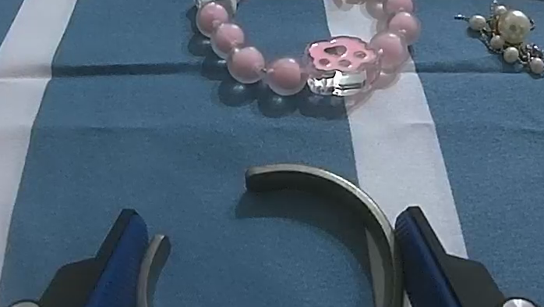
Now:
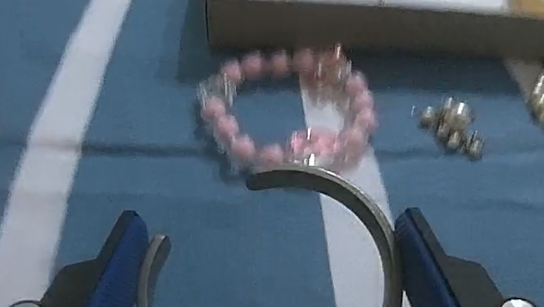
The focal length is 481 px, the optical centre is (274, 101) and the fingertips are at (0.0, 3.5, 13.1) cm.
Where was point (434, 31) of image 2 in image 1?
out of view
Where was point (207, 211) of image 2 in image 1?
[207, 148]
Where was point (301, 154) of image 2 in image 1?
[323, 69]
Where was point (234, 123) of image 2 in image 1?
[238, 31]
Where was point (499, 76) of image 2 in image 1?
out of view
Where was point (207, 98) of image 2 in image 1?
[205, 4]
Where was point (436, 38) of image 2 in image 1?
out of view
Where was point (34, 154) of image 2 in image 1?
[0, 84]
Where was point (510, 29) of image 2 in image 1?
out of view
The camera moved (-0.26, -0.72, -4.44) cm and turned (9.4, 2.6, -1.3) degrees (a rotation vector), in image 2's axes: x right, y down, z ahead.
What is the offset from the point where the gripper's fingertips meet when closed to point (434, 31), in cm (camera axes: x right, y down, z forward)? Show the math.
In image 1: out of view, so can't triangulate
Depth ≈ 26.3 cm
Right of the camera ≈ 9.2 cm
Down from the camera ≈ -4.0 cm
From the fingertips = (right, down, depth) − fingertips = (9.2, -4.0, 26.3) − (0.0, 3.5, 13.1) = (9.2, -7.5, 13.2) cm
If I closed now, would that point be between the fingertips? no
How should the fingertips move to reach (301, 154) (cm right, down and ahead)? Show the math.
In image 1: (323, 69)
Lens distortion: small
With the camera's turn undone = (323, 69) rotated by (-9.4, -2.6, 1.3) degrees = (301, 149)
Parallax in y = 149 − 154 = -5 px, too small to triangulate
Depth ≈ 20.3 cm
Right of the camera = (x − centre x) × depth ÷ focal length = (301 − 274) × 20.3 ÷ 481 = 1.1 cm
Down from the camera = (y − centre y) × depth ÷ focal length = (154 − 101) × 20.3 ÷ 481 = 2.2 cm
From the fingertips = (right, down, depth) − fingertips = (1.1, 2.2, 20.3) − (0.0, 3.5, 13.1) = (1.1, -1.3, 7.2) cm
If I closed now, would that point be between the fingertips? no
